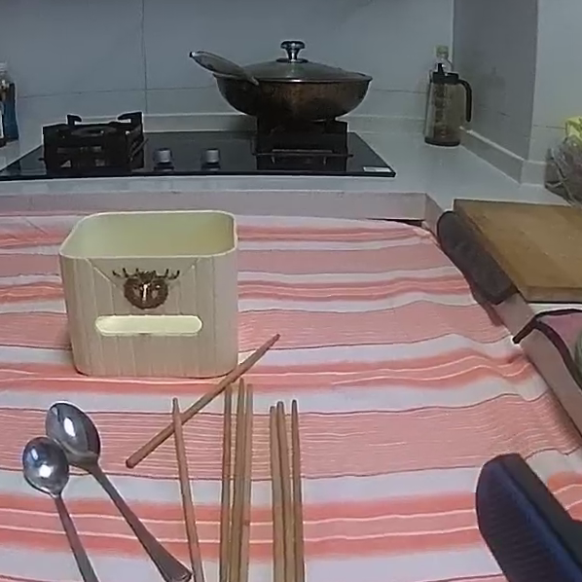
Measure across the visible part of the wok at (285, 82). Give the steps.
Physical span: about 30.0 cm
Edge pixels: (218, 86), (370, 77)
Span in the image = sqrt((370 - 218)^2 + (86 - 77)^2) = 152 px
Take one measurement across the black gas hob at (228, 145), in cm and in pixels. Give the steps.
Physical span: about 69.2 cm
Edge pixels: (39, 147), (366, 144)
Span in the image = sqrt((366 - 39)^2 + (147 - 144)^2) = 327 px
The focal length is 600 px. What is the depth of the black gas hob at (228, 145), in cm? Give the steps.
Depth = focal length * physical span / span in the image = 600 * 69.2 / 327 = 127.0 cm
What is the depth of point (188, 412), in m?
0.505
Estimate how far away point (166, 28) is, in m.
1.394
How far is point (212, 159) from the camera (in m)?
1.081
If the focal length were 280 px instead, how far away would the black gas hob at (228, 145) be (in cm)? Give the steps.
Depth = focal length * physical span / span in the image = 280 * 69.2 / 327 = 59.3 cm
